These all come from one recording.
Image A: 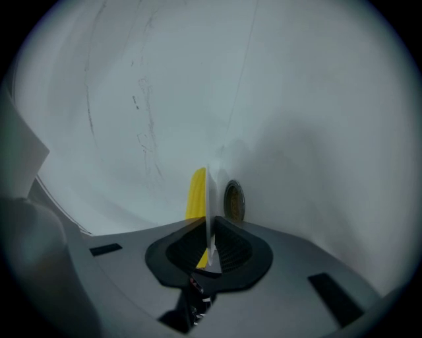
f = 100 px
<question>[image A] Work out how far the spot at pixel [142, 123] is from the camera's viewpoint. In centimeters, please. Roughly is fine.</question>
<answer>16</answer>
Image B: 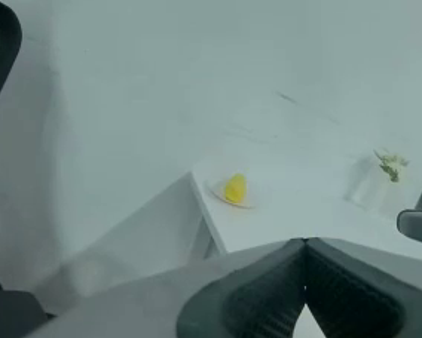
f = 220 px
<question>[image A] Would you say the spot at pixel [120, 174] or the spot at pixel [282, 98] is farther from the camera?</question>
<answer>spot at pixel [120, 174]</answer>
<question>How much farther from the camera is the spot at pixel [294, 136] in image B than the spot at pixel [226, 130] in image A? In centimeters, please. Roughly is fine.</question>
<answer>56</answer>
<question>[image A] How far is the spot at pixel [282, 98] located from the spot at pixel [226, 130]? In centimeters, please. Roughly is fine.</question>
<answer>13</answer>
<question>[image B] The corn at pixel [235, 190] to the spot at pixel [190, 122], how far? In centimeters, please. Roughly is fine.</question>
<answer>23</answer>
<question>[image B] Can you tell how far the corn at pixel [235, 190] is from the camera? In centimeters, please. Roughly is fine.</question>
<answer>66</answer>
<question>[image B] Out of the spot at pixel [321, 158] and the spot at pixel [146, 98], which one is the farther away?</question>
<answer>spot at pixel [321, 158]</answer>
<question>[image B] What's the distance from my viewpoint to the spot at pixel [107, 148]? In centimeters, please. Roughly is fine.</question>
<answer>62</answer>
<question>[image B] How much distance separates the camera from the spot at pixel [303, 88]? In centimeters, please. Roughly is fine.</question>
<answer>67</answer>
